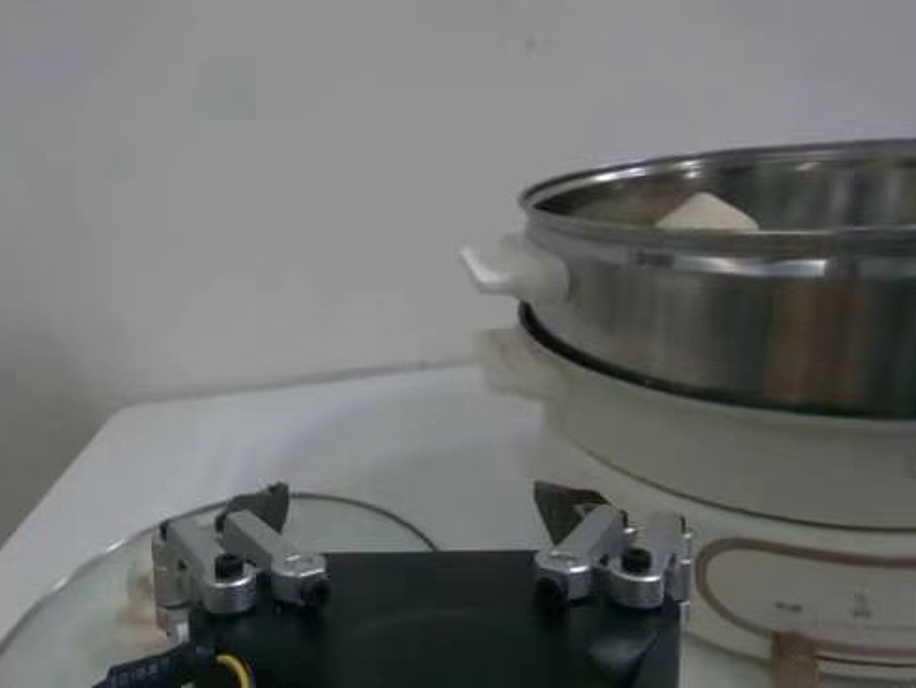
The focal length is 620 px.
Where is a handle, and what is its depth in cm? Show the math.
Location: (515, 268)
Edge pixels: (466, 268), (565, 268)
Apparent size = 565 - 466 = 99 px
Actual size: about 5.3 cm
Distance from the camera = focal length * actual size / apparent size = 620 * 5.3 / 99 = 33.2 cm
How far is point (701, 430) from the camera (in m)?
0.264
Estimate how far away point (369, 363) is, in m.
0.697
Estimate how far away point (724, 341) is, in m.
0.247
